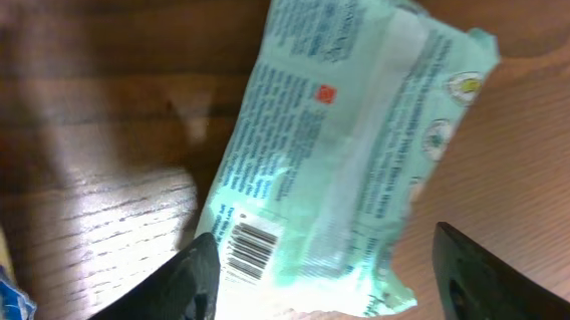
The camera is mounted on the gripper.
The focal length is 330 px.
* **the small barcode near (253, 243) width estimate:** 1.3 cm
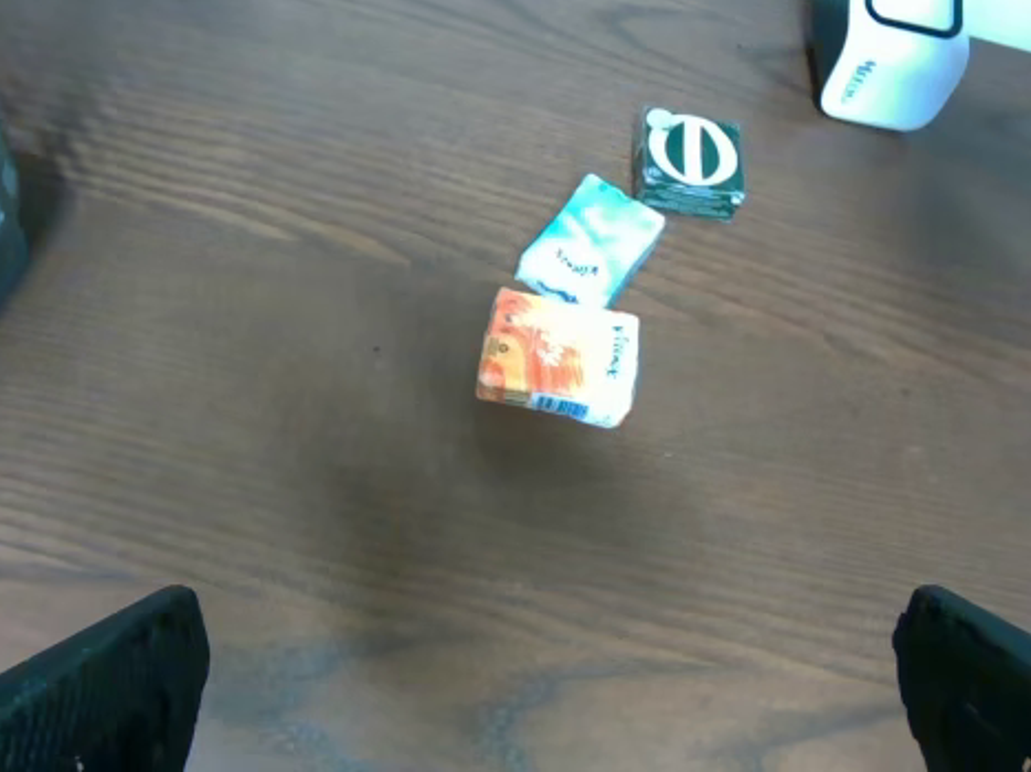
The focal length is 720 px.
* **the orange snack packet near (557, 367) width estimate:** 7.6 cm
